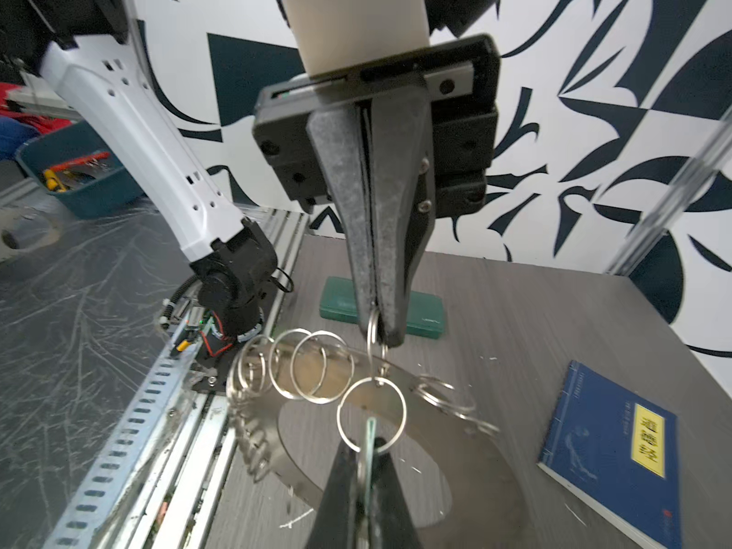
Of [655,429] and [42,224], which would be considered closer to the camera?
[655,429]

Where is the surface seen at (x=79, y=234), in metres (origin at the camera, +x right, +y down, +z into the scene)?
(-0.502, -0.065, 0.532)

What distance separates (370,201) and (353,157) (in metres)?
0.016

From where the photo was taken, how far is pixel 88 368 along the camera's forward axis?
1.205 feet

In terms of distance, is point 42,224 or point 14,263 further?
point 42,224

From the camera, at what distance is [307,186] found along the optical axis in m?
0.156

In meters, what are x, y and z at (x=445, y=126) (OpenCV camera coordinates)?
(0.033, -0.058, 0.128)

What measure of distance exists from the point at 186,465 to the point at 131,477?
0.048 metres

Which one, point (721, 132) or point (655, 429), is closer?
point (655, 429)

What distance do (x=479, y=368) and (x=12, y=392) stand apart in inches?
22.58

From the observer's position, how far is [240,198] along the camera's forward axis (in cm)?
67.4

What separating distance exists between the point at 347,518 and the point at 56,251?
667mm

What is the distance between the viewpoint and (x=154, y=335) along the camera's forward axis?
413 millimetres

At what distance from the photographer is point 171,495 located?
0.963 feet

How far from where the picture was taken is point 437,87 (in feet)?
0.402

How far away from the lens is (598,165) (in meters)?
0.606

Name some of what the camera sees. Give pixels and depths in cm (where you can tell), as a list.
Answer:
- keyring (465,428)
- pale mint-green tag (371,435): 8.6 cm

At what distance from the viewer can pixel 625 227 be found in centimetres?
68.1
